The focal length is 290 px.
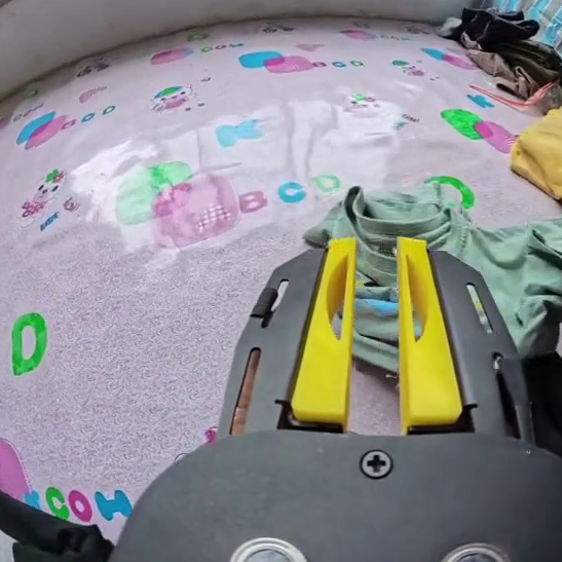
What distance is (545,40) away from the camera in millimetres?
634

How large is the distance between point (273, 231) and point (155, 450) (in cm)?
32.1

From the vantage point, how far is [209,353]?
346 mm

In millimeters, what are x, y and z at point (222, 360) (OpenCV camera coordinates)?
(-71, 92, 340)

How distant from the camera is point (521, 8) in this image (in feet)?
2.14

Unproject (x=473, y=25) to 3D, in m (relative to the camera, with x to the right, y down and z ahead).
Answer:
(0.726, -1.078, 0.709)

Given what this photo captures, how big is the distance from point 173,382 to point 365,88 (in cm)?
75.9

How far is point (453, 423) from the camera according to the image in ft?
0.19

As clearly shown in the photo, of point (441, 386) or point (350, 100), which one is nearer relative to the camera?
point (441, 386)

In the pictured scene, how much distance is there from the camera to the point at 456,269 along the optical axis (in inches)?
3.51

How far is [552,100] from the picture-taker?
58.9 cm

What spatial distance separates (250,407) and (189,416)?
29.0 centimetres

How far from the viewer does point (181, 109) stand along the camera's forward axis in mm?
599

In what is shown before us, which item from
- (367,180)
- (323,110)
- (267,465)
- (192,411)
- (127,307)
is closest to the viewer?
(267,465)

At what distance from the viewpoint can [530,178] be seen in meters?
0.44

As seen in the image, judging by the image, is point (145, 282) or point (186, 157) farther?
point (186, 157)

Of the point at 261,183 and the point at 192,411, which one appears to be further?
the point at 261,183

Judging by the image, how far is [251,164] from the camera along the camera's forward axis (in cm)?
48.5

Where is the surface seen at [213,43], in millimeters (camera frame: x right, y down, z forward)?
(-306, -819, 831)

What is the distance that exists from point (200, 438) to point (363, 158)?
49.6 cm

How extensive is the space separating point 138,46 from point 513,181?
1.41 m

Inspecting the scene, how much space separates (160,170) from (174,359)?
13.18 inches

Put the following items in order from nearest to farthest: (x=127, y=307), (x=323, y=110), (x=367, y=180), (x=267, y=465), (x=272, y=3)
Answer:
(x=267, y=465), (x=127, y=307), (x=367, y=180), (x=323, y=110), (x=272, y=3)
